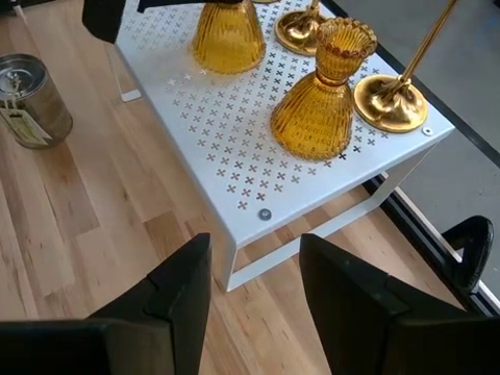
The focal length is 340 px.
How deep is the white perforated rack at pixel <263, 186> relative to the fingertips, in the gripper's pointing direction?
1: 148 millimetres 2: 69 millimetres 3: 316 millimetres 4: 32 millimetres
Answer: 1
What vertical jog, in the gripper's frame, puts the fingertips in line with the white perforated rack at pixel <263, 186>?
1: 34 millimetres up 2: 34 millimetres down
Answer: 2
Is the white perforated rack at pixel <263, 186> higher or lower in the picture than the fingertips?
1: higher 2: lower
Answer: 1
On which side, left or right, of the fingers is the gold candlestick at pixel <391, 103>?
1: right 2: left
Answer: 1
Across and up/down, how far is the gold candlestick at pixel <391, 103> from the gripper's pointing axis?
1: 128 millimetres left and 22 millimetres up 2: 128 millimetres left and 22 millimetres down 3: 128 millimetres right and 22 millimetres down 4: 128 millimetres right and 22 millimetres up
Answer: 4
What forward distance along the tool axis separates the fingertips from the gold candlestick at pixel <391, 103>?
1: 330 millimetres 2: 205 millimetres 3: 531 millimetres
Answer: 2
